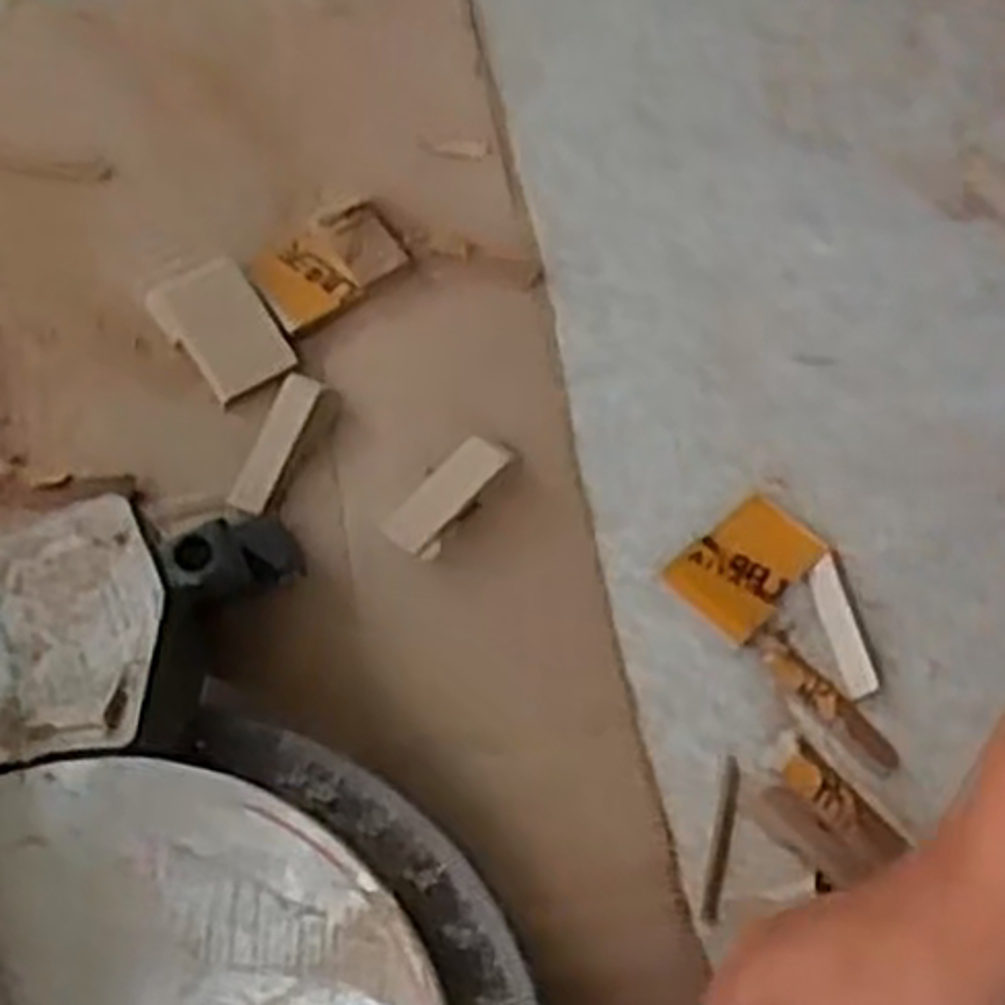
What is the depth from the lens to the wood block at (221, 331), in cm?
70.8
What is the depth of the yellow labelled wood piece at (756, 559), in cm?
65.4
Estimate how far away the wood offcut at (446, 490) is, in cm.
66.4
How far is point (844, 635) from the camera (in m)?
0.638
